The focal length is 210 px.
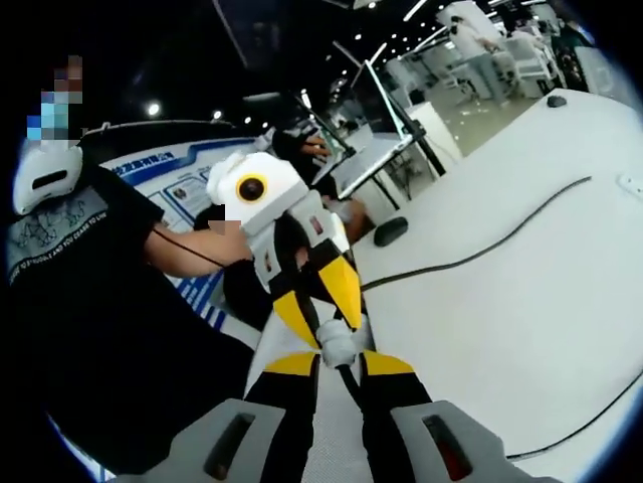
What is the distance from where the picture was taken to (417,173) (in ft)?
7.285

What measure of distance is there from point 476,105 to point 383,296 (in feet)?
13.783

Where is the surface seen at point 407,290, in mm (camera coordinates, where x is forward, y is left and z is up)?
(365, -139, -73)

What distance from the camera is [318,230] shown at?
17.1cm

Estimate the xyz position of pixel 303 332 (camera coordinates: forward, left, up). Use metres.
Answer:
(0.132, 0.018, -0.054)

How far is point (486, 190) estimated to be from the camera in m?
0.363

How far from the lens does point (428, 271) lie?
358 millimetres

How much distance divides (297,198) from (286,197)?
11 millimetres

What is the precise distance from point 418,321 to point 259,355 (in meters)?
0.247

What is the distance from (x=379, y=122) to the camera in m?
0.590

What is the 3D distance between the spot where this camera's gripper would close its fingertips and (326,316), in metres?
0.246

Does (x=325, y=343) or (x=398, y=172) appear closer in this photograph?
(x=325, y=343)

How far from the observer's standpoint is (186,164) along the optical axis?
180.7 centimetres

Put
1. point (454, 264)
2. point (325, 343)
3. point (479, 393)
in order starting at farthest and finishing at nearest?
point (454, 264), point (479, 393), point (325, 343)

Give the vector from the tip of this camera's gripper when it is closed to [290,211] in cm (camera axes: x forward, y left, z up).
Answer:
(6.9, 4.1, 9.8)

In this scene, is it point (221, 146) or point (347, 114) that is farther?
point (347, 114)

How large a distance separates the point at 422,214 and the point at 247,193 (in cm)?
43.5

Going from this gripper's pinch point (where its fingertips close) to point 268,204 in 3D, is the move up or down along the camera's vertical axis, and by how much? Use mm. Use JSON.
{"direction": "up", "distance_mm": 102}

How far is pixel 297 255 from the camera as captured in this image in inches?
8.19

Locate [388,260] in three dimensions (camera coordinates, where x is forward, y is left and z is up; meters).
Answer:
(0.462, -0.128, -0.022)

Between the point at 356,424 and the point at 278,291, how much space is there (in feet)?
0.788

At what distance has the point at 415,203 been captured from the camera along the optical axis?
0.538 meters

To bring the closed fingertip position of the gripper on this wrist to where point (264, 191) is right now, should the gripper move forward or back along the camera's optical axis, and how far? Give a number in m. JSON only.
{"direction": "forward", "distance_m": 0.045}

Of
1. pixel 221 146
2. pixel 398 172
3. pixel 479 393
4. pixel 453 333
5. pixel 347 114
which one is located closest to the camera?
pixel 479 393

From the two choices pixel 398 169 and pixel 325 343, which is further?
pixel 398 169

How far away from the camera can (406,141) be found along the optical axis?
0.482m

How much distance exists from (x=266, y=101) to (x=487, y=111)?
10.670 ft
